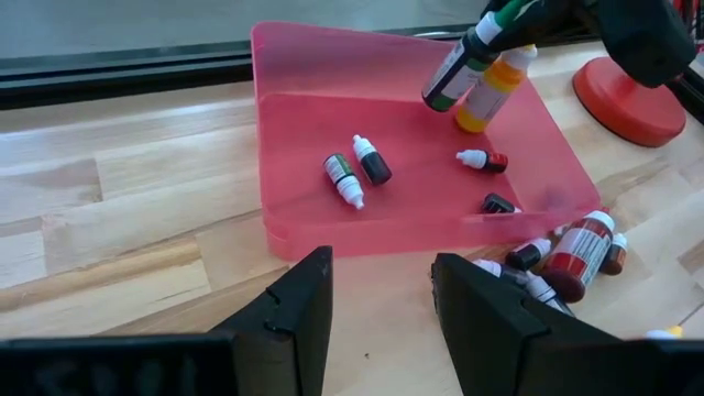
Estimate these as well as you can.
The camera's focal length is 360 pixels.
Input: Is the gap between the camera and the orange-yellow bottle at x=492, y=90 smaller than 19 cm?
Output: No
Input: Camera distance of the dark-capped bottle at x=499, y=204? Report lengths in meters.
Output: 0.309 m or so.
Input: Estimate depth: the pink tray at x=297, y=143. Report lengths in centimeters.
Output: Roughly 30.9 cm.
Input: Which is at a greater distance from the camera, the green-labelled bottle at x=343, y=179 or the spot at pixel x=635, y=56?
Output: It's the green-labelled bottle at x=343, y=179.
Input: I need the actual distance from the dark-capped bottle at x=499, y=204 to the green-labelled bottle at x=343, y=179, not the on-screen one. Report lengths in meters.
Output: Estimated: 0.140 m.
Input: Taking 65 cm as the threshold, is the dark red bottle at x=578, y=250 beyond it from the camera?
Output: No
